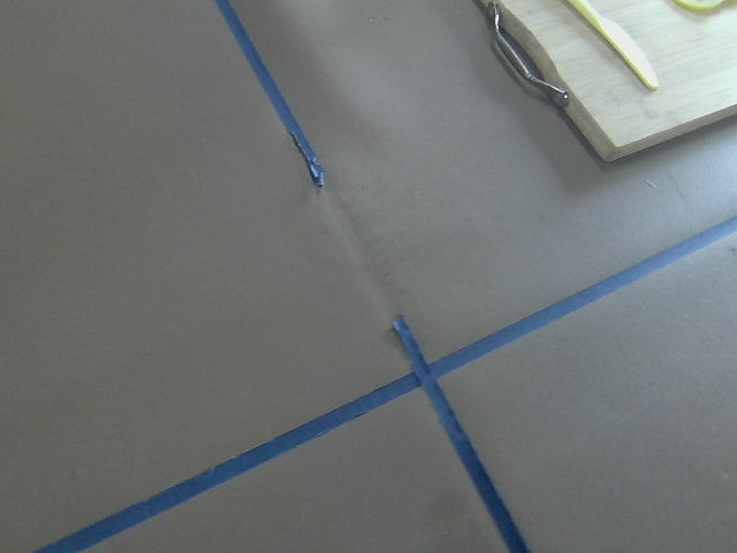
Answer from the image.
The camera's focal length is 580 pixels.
1. Depth order question: does the surface at (x=15, y=98) come after the surface at (x=132, y=538) going away from the camera?
Yes.
2. What's the depth to the surface at (x=150, y=460)? A rough figure will do.
31 cm.
3. Is the surface at (x=218, y=129) farther from the camera than the surface at (x=194, y=339), or is it the other way around?
The surface at (x=218, y=129).
4. Camera-to-surface at (x=527, y=347) range? A rough figure will do.
37 cm.
5. What's the depth to the surface at (x=376, y=371)? A rough figure will do.
35 cm.
